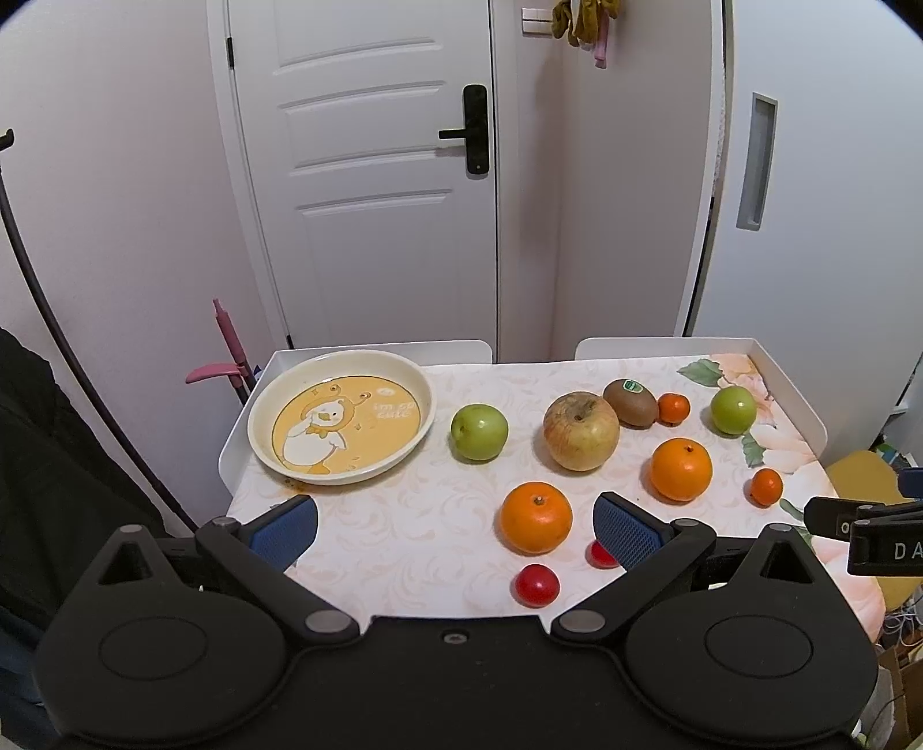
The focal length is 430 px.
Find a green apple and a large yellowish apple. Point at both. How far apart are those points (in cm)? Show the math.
Green apple: pixel (479, 426), depth ≈ 39.3 cm
Large yellowish apple: pixel (581, 426), depth ≈ 36.7 cm
Offset across the image ≈ 8.9 cm
Depth offset = 39.3 - 36.7 = 2.6 cm
Total distance = √(offset across the image² + depth offset²) = √(8.9² + 2.6²) = 9.3 cm
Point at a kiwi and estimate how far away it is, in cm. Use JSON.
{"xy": [633, 402], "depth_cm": 42.7}
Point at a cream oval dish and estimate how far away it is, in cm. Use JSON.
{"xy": [341, 417], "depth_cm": 46.2}
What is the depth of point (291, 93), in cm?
95.8
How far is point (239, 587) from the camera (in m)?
0.070
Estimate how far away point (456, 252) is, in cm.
131.5
